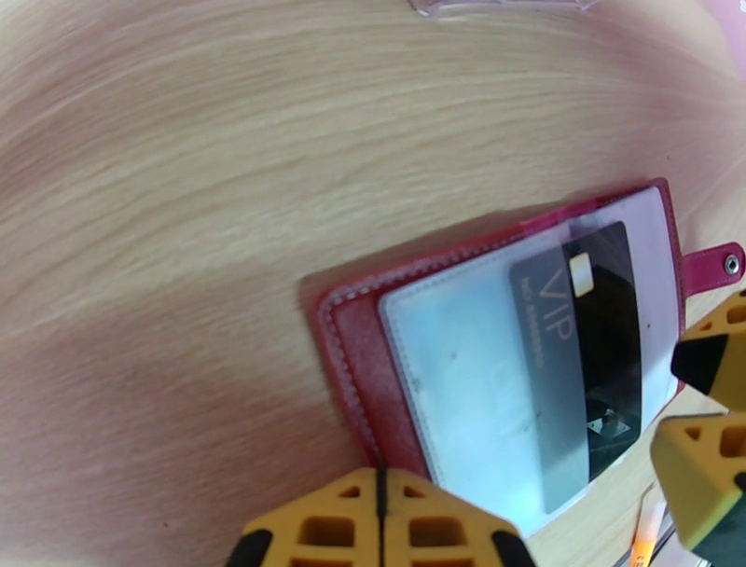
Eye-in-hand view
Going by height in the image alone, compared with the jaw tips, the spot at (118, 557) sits lower.
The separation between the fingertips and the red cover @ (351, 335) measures 4 cm.
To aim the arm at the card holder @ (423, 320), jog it 1 cm right and 4 cm up.
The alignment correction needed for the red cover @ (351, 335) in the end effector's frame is 1 cm left and 4 cm up.
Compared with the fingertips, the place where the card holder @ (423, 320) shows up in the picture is higher.
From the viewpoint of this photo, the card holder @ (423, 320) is 9 cm away.
